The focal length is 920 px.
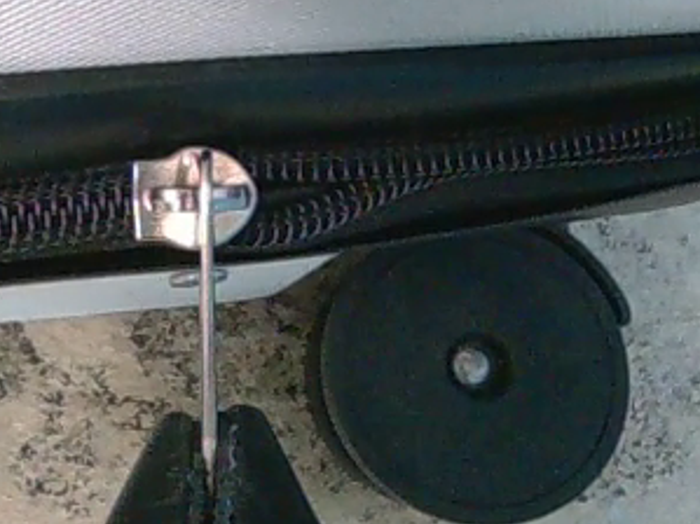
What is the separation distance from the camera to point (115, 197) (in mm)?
94

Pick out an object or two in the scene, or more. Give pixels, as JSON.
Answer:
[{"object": "wheel", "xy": [471, 373]}]

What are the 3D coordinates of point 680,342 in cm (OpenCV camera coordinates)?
(8.1, 1.9, 25.0)

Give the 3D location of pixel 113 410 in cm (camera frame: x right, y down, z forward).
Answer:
(-5.2, 3.2, 20.0)

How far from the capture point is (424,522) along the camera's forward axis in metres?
0.218

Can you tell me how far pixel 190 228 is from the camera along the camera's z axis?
9.3 centimetres

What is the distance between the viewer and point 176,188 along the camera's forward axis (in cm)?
9.3

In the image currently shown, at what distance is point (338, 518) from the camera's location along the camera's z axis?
0.694 feet

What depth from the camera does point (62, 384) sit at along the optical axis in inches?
7.80

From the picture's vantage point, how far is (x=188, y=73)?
92 mm

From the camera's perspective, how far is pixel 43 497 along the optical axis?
7.56 inches
